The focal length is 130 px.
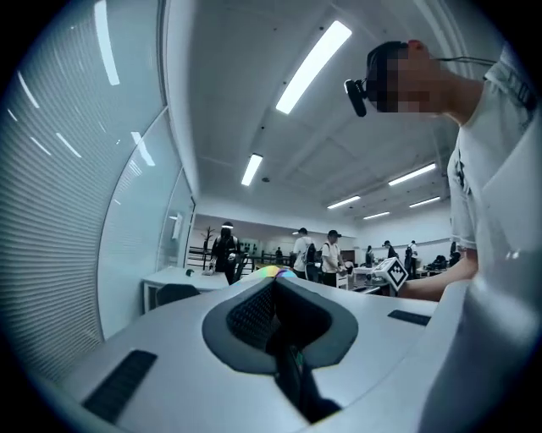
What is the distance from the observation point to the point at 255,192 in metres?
4.454

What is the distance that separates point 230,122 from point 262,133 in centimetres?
75.2

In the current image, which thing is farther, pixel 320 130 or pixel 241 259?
pixel 320 130

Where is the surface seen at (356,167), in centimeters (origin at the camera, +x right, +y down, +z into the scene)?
(247.9, -142.6, 326.2)

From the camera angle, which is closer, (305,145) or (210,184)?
(305,145)

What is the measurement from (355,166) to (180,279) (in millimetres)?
4605

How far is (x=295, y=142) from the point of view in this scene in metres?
2.806

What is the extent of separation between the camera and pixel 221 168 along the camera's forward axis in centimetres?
355.2

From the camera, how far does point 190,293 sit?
1009 millimetres

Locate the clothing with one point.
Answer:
(273, 271)

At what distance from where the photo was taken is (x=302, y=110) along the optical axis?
200.6 centimetres

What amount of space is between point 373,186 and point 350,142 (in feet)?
7.081

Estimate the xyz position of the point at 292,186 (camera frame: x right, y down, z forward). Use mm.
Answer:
(758, -1102, 4669)

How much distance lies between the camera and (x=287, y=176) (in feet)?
13.522

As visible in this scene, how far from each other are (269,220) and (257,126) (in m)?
2.994

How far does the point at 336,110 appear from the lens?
73.76 inches

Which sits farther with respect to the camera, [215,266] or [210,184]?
[210,184]

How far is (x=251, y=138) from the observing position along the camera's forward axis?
259.4 centimetres
